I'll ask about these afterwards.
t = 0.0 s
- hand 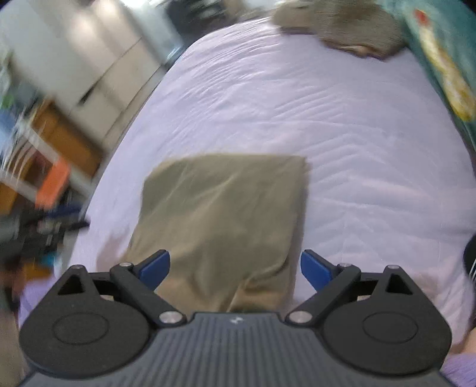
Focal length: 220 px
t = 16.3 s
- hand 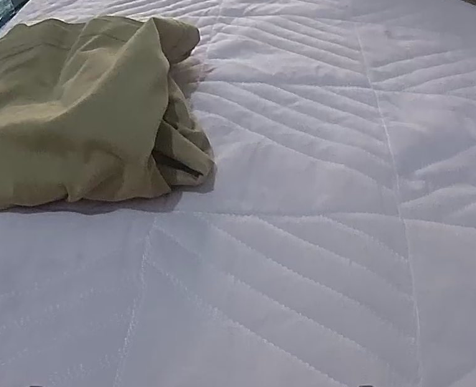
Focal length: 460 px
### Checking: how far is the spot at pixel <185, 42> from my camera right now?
roughly 0.327 meters

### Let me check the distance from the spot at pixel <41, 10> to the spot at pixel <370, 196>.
roughly 0.510 meters

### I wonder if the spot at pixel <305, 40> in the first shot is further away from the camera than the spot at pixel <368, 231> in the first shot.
yes

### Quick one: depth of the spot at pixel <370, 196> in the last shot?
roughly 0.256 meters

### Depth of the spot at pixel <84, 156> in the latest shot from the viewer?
roughly 0.236 meters

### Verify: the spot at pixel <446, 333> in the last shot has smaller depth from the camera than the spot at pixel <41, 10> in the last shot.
yes

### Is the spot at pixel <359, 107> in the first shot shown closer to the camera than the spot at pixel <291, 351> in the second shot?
no

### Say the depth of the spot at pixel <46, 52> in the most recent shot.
roughly 0.329 meters

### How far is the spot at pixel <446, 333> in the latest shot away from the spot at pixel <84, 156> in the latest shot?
roughly 0.201 meters

